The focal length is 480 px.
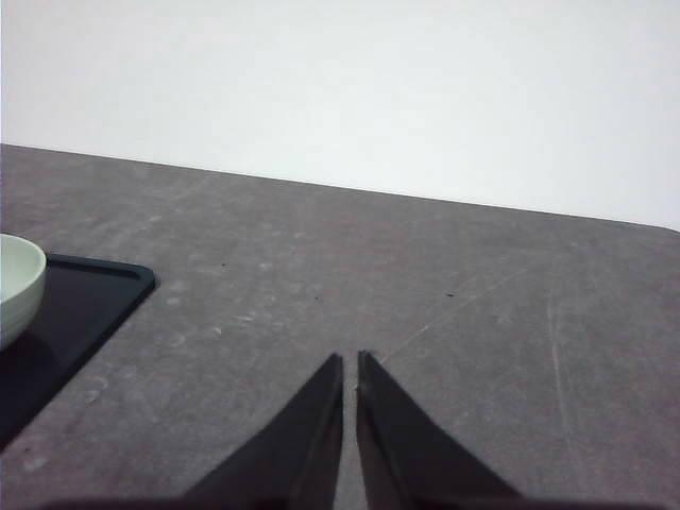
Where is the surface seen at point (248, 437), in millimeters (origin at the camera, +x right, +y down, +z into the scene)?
(-61, 110, 289)

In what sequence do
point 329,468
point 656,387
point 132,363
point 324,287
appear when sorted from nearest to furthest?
point 329,468 → point 132,363 → point 656,387 → point 324,287

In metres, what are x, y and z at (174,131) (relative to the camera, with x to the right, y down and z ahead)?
(-0.259, -0.182, 0.717)

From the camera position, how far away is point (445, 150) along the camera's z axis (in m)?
0.691

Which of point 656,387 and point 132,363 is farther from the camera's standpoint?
point 656,387

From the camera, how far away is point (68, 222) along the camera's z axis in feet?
1.719

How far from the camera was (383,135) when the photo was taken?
2.267 ft

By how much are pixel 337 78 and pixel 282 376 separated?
0.464 m

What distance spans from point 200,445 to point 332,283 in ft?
0.701

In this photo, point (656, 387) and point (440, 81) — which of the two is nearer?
point (656, 387)

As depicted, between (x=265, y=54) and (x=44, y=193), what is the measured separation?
333 millimetres

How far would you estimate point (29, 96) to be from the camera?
71.7 cm

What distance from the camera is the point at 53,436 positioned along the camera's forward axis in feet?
0.904

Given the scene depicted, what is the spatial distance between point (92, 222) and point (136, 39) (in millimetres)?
298

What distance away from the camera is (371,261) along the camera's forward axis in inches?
20.20

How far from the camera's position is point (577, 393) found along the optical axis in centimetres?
35.2

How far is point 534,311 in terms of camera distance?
1.484 ft

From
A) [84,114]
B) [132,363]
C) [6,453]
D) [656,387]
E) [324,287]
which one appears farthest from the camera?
[84,114]

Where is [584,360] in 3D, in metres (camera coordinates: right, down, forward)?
(0.190, 0.086, 0.390)

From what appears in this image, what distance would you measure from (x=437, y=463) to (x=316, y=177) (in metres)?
0.671

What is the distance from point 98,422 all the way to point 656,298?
51.7 centimetres

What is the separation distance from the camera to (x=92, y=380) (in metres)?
0.318

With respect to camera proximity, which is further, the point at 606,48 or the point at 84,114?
the point at 84,114
